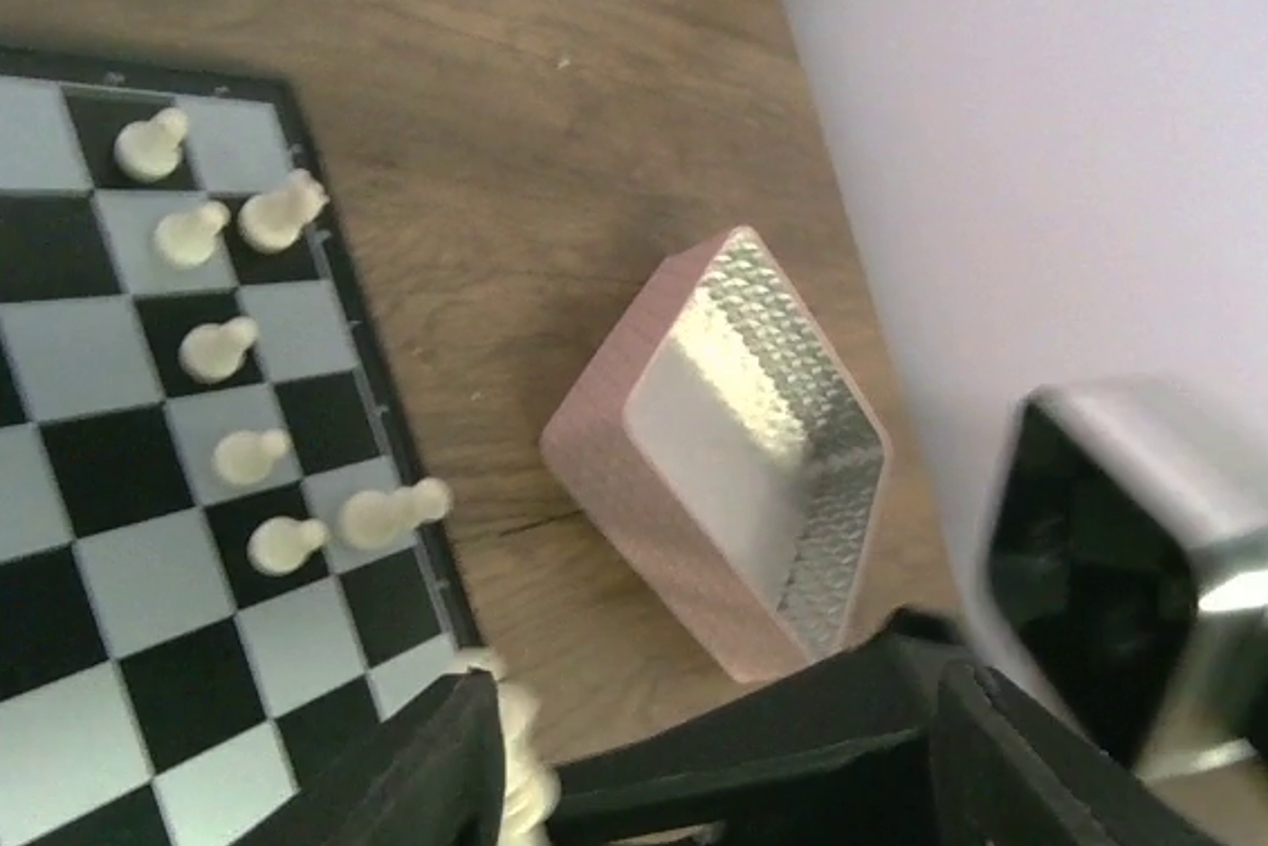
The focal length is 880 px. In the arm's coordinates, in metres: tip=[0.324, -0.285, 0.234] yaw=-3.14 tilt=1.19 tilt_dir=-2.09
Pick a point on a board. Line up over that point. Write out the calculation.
Board: pixel (173, 685)
Spot straight below the gripper: (66, 809)
Gap right in the image: about 0.015 m
Gap up in the image: about 0.030 m
Image right, in the arm's axes = (cos(yaw), sin(yaw)) = (cos(-3.14), sin(-3.14)) = (-1.000, -0.002)
Image up, in the arm's axes = (-sin(yaw), cos(yaw)) = (0.002, -1.000)
Move = gap right * image right + gap up * image up = 0.015 * (-1.000, -0.002) + 0.030 * (0.002, -1.000) = (-0.015, -0.030) m
Target = tip + move = (0.324, -0.285) + (-0.015, -0.030) = (0.309, -0.315) m
Distance to move = sqrt((-0.015)^2 + (-0.030)^2) = 0.034 m
Already lined up (within 0.02 m)? 0.034 >= 0.02, so no
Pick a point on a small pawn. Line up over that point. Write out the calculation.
Small pawn: pixel (149, 144)
Spot straight below the gripper: (66, 809)
Gap right in the image: about -0.038 m (as if seen from straight overhead; perspective puts the point's pixel right of the landing spot)
Gap up in the image: about 0.175 m
Image right, in the arm's axes = (cos(yaw), sin(yaw)) = (cos(-3.14), sin(-3.14)) = (-1.000, -0.002)
Image up, in the arm's axes = (-sin(yaw), cos(yaw)) = (0.002, -1.000)
Move = gap right * image right + gap up * image up = -0.038 * (-1.000, -0.002) + 0.175 * (0.002, -1.000) = (0.038, -0.175) m
Target = tip + move = (0.324, -0.285) + (0.038, -0.175) = (0.362, -0.460) m
Distance to move = sqrt(0.038^2 + (-0.175)^2) = 0.179 m
Already lined up (within 0.02 m)? 0.179 >= 0.02, so no
